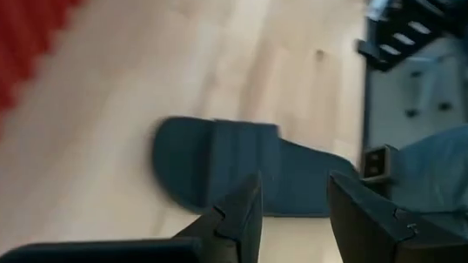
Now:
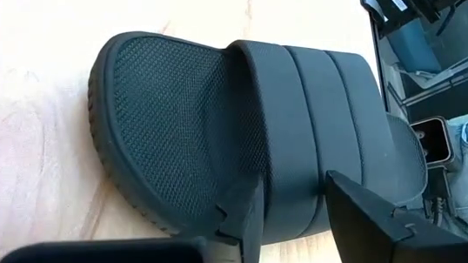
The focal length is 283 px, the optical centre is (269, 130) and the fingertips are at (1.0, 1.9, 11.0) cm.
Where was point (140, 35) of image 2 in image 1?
[176, 117]
